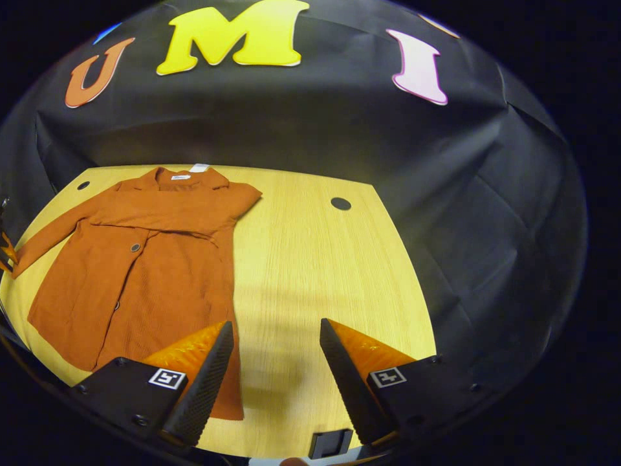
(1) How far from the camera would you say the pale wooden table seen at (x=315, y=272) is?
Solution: ~35.4 centimeters
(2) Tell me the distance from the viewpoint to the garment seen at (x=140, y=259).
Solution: ~26.3 centimeters
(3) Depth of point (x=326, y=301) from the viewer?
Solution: ~31.3 centimeters
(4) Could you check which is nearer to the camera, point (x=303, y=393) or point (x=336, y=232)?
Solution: Point (x=303, y=393)
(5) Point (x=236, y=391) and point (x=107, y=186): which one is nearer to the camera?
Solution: Point (x=236, y=391)
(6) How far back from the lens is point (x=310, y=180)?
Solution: ~60.6 centimeters
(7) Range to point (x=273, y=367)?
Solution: ~21.3 centimeters
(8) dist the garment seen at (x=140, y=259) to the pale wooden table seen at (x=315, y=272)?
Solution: ~30.7 centimeters
